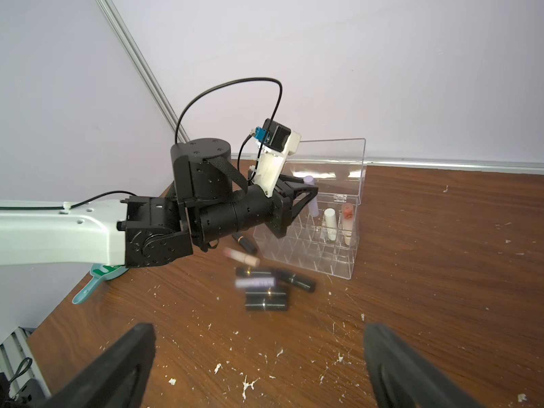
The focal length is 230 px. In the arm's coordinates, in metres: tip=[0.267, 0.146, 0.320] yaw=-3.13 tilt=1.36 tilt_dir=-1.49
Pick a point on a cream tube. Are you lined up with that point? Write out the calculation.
Cream tube: pixel (330, 221)
Where the gripper would land if it went straight down: below the picture
Gap right in the picture ≈ 0.079 m
Gap up in the picture ≈ 0.262 m
Picture right, in the arm's axes = (cos(yaw), sin(yaw)) = (cos(-3.13), sin(-3.13)) = (-1.000, -0.012)
Picture up, in the arm's axes = (-sin(yaw), cos(yaw)) = (0.012, -1.000)
Move = gap right · picture right + gap up · picture up = 0.079 · (-1.000, -0.012) + 0.262 · (0.012, -1.000) = (-0.076, -0.263) m
New position = tip + move = (0.267, 0.146) + (-0.076, -0.263) = (0.191, -0.117) m
Length of the move = √((-0.076)² + (-0.263)²) = 0.274 m
Lined up (within 0.02 m)? 0.274 ≥ 0.02, so no
